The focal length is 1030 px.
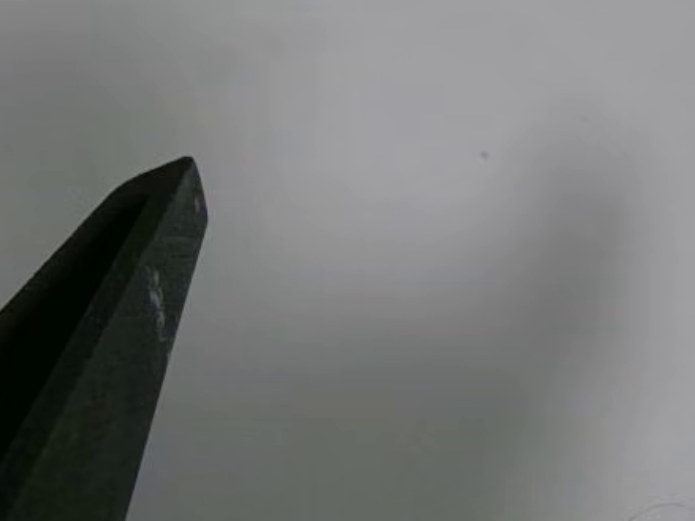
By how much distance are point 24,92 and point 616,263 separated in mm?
121

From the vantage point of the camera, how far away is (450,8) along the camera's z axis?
0.221 m

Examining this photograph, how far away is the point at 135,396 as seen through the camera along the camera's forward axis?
0.106 metres

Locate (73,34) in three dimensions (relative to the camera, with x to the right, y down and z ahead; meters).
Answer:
(-0.051, -0.043, 0.204)

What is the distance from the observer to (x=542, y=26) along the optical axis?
0.224 meters

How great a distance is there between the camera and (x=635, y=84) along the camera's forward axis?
225mm

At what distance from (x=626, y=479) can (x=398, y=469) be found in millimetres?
47

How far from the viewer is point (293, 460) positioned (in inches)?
7.55

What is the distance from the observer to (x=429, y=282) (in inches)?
8.07

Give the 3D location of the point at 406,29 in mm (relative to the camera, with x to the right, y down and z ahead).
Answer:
(13, -49, 218)

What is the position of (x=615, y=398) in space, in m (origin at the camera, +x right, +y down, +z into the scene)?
(0.055, 0.028, 0.206)

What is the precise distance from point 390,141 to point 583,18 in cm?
5.6

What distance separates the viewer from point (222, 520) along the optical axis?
0.187 meters

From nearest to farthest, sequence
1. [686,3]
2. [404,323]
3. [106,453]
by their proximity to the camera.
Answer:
1. [106,453]
2. [404,323]
3. [686,3]

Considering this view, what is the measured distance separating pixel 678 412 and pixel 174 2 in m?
0.132

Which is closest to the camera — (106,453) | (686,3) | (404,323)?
(106,453)

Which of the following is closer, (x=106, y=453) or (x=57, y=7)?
(x=106, y=453)

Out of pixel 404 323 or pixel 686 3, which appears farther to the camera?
pixel 686 3

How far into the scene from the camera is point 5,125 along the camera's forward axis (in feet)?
0.650

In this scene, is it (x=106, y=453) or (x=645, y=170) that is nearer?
(x=106, y=453)

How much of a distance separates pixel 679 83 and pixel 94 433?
174 millimetres

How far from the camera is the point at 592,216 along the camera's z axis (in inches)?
8.47

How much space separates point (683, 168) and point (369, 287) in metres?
0.077
